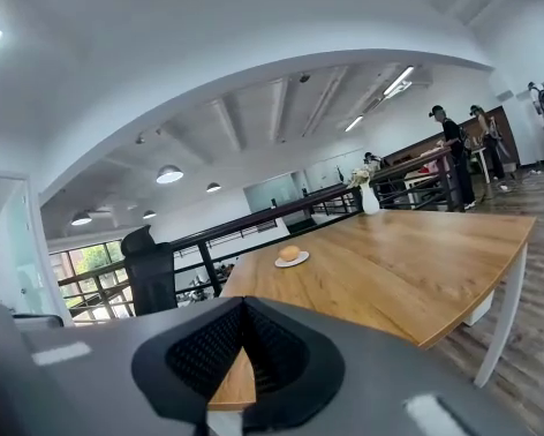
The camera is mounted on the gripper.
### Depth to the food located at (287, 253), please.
About 0.75 metres from the camera.

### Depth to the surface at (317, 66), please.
About 1.35 metres from the camera.

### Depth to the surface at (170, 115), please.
About 1.31 metres from the camera.

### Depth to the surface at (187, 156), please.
About 5.07 metres from the camera.

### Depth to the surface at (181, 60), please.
About 1.10 metres from the camera.

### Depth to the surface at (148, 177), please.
About 5.00 metres from the camera.

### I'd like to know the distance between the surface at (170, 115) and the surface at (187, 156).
They're about 4.30 metres apart.

